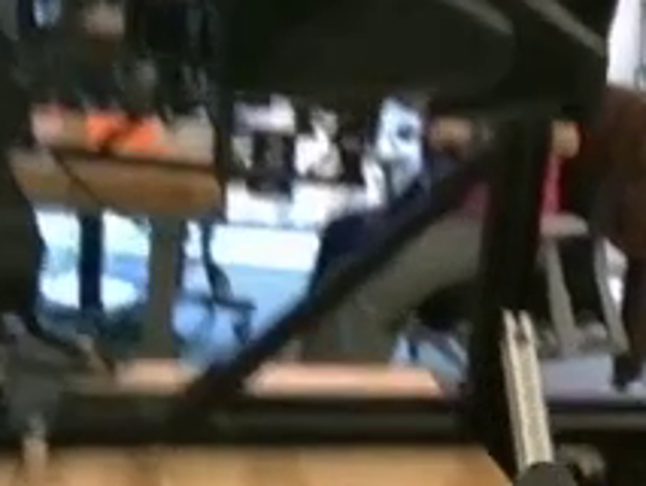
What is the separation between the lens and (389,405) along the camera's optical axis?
78.0 centimetres

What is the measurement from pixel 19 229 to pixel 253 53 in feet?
1.476

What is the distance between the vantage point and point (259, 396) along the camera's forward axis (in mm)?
777

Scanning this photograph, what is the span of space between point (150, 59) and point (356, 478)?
0.471 m

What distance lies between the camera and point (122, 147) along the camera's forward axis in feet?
7.245

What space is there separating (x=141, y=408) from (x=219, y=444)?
0.193ft

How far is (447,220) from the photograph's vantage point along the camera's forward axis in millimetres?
744

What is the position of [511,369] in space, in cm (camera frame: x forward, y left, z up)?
(70.9, -13.6, -9.1)

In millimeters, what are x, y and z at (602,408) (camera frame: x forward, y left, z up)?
(800, -233, -139)

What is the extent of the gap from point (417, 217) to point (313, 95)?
44.7cm

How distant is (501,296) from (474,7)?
1.698 feet

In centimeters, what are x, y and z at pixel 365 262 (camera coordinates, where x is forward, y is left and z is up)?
(69.5, -3.1, -1.4)

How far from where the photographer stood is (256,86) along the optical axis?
0.262 metres

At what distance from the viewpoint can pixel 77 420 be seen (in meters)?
0.705

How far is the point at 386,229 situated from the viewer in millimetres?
699

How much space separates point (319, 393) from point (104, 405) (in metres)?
0.158

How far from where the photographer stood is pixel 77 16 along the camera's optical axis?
0.845 feet

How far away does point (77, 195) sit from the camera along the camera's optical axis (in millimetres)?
2190
